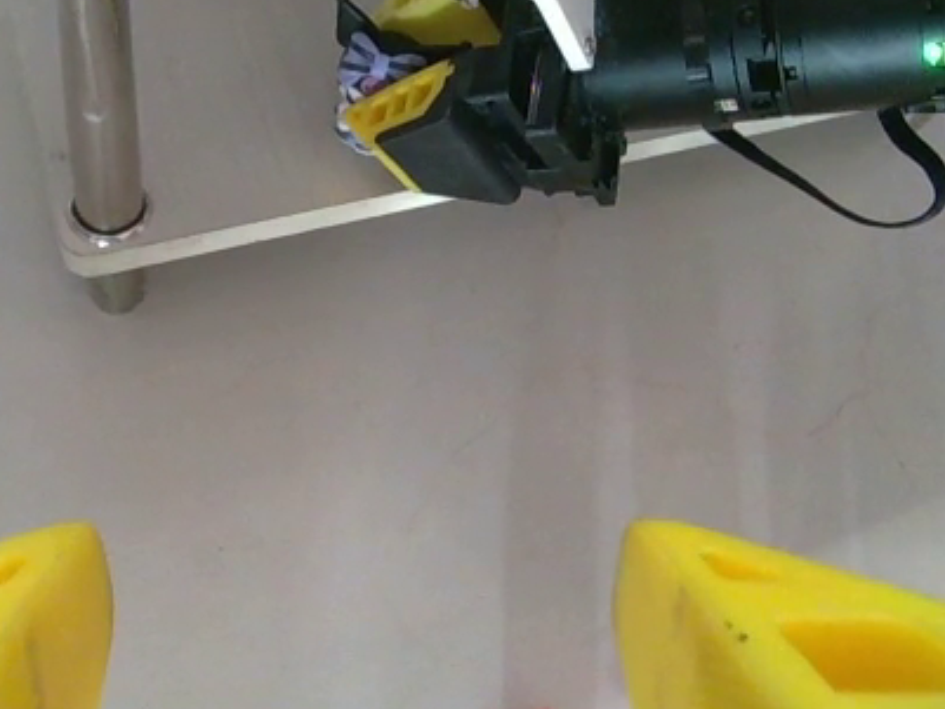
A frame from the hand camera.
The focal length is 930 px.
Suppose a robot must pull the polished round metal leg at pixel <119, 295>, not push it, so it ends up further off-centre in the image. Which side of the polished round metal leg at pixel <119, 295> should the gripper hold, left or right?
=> left
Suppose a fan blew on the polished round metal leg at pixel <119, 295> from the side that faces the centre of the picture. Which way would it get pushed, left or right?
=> left
